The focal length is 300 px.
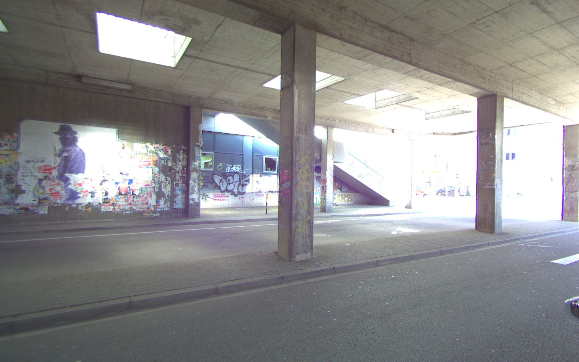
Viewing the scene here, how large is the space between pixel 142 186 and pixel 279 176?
8139mm

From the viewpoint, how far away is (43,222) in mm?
9617

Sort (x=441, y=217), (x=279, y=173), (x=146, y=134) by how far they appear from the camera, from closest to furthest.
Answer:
(x=279, y=173)
(x=146, y=134)
(x=441, y=217)

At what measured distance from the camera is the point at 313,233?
871cm

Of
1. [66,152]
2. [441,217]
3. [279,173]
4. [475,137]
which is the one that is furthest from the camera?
[441,217]

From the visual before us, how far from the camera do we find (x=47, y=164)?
1000 cm

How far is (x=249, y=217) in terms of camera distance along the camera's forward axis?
12.5 metres

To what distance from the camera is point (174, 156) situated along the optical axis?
12.1m

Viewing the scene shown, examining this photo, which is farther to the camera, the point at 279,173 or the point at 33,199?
the point at 33,199

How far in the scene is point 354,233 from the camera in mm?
8834

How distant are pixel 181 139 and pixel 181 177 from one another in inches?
58.6

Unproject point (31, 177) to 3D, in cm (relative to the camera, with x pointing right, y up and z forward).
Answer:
(-859, 17, 979)

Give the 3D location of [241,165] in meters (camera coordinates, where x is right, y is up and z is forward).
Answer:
(-2.95, 0.98, 17.33)

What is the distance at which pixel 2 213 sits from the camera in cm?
940

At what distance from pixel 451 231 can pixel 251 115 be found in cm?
956

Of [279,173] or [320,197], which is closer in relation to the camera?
[279,173]

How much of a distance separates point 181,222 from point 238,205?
19.3 ft

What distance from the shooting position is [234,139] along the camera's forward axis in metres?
17.1

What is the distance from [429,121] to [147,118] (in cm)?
1417

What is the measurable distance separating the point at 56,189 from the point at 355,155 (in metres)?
15.4

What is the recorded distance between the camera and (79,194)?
10459 mm

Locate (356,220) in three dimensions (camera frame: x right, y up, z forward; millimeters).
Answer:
(2670, -1466, 12156)

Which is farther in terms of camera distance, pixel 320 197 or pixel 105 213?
pixel 320 197
